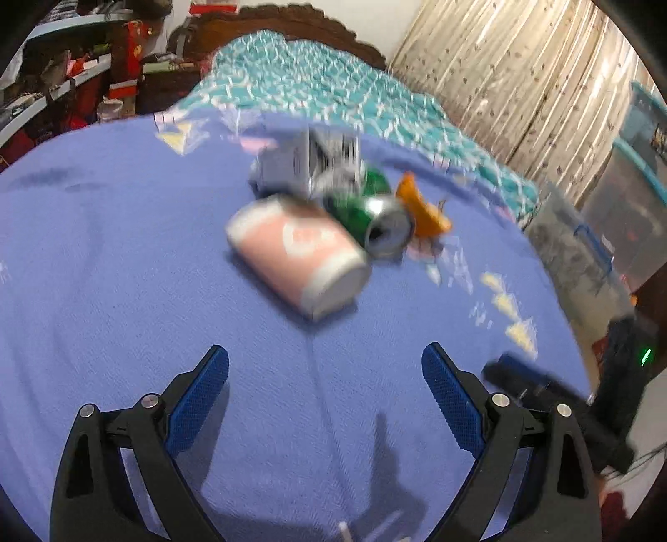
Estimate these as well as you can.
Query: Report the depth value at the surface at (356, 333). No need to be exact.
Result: approximately 18 centimeters
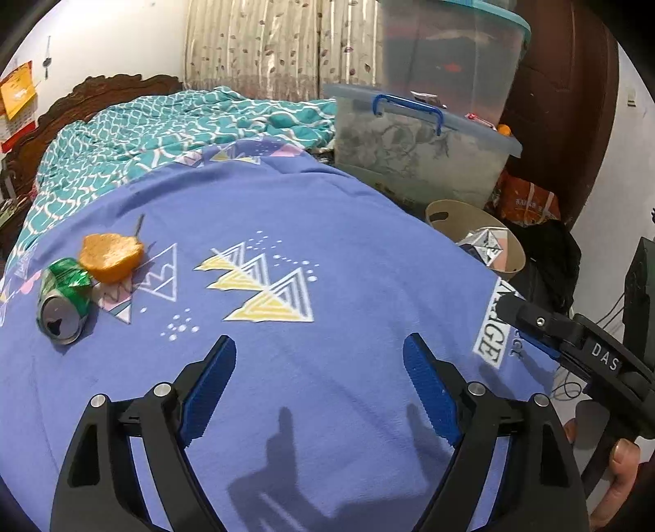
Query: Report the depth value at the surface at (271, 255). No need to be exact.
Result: approximately 28 centimeters
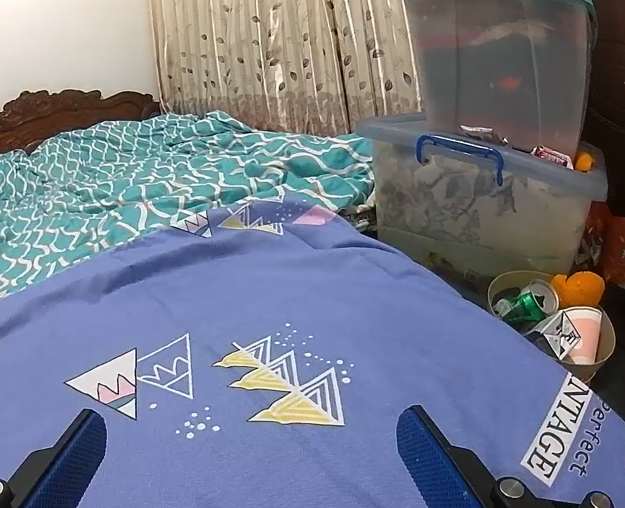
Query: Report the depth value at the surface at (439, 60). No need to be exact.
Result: approximately 56 centimeters
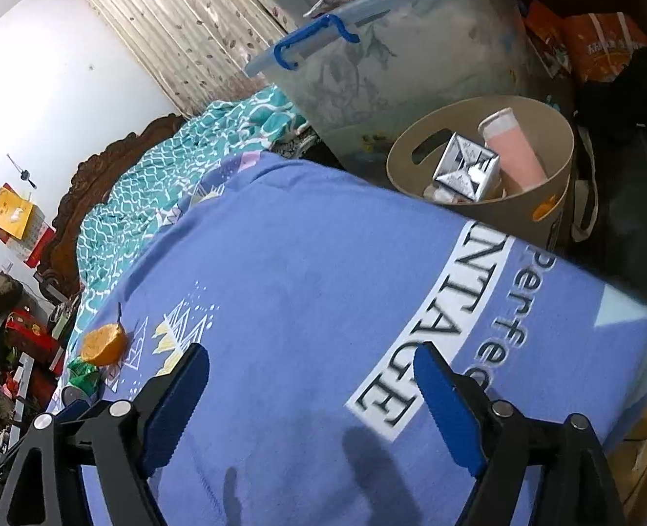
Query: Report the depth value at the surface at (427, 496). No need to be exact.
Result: approximately 10 centimeters
